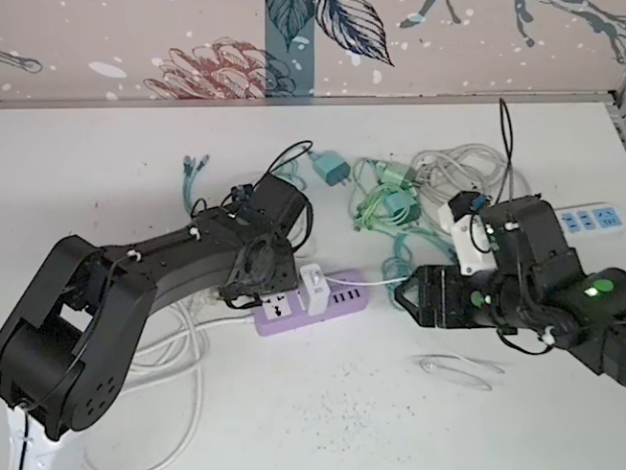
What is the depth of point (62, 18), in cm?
115.3
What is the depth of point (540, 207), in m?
0.642
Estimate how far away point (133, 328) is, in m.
0.539
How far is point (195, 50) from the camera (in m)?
1.224
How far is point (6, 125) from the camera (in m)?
1.256
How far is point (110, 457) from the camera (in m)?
0.844
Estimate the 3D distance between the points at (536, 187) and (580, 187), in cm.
7.5
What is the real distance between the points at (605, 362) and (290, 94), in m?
0.800
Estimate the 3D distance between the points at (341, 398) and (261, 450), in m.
0.122
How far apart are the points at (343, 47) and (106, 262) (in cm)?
76.1
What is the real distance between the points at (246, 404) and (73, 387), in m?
0.413
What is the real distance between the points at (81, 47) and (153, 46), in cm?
12.7
